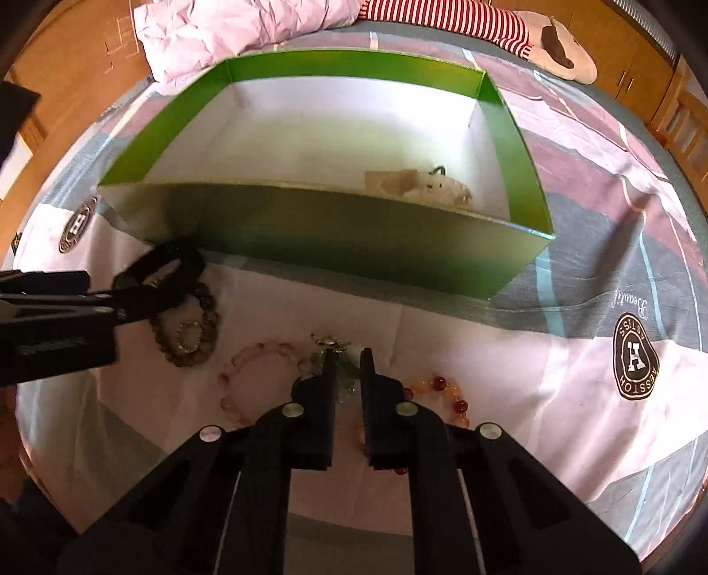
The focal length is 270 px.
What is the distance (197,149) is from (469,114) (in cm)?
27.7

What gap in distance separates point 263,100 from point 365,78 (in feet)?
0.393

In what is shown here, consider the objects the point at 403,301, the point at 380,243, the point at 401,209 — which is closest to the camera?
the point at 401,209

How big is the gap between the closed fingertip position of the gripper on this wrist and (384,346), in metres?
0.023

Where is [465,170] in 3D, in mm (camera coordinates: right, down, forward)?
(99, -100, 203)

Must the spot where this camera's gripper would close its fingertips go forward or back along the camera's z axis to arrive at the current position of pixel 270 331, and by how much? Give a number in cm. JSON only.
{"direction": "forward", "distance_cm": 1.9}

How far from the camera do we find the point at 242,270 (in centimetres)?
16.2

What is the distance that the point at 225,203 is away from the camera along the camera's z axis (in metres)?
0.119

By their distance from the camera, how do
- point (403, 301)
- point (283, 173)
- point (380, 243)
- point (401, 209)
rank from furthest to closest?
1. point (283, 173)
2. point (403, 301)
3. point (380, 243)
4. point (401, 209)

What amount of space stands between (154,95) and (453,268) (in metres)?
0.581

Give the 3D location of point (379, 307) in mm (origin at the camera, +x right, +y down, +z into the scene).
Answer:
(16, 11, 150)

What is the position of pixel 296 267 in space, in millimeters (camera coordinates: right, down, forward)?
(-32, -13, 162)

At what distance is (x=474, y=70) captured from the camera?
171mm

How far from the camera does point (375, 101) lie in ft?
0.757

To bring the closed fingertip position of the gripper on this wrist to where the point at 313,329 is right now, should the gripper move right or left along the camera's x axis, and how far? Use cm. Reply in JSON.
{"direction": "left", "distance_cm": 2.1}

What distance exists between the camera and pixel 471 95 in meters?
0.197

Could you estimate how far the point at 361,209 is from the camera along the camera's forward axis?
108 millimetres

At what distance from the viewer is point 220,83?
0.672ft

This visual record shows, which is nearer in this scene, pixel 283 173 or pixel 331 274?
pixel 331 274

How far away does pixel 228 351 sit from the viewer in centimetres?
14.4

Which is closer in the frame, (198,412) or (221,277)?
(198,412)

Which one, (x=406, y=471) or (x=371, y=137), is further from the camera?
(x=371, y=137)

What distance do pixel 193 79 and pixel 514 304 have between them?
0.607m

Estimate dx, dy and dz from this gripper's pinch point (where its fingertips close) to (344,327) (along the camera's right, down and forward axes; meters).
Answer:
(-0.004, -0.016, 0.018)

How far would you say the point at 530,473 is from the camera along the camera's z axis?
46mm

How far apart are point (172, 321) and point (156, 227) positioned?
67 mm

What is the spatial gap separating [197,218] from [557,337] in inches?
8.90
